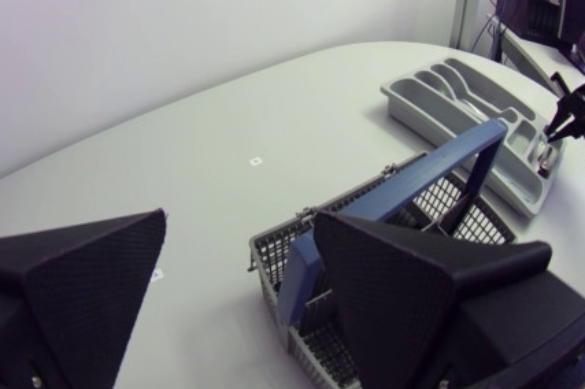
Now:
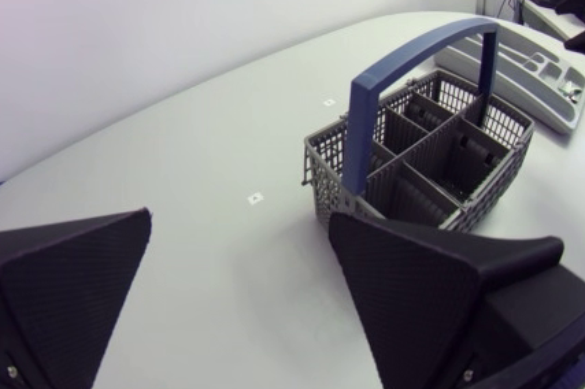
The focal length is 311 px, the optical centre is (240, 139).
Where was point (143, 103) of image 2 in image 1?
[79, 134]
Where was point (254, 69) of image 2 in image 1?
[193, 104]
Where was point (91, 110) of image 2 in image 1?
[28, 140]
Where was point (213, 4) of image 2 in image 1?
[152, 33]
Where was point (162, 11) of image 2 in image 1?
[97, 41]
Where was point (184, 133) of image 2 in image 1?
[109, 179]
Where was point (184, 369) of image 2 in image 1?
out of view
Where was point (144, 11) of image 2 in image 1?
[78, 41]
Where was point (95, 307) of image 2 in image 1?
on the gripper
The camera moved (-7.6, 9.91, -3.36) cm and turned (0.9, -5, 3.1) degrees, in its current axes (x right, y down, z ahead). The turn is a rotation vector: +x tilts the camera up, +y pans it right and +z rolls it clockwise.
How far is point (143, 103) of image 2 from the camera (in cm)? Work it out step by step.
In image 1: (79, 134)
Lens distortion: too large to triangulate
Estimated depth ≈ 67.6 cm
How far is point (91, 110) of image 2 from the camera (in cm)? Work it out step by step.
In image 1: (28, 140)
Lens distortion: too large to triangulate
Estimated depth ≈ 62.6 cm
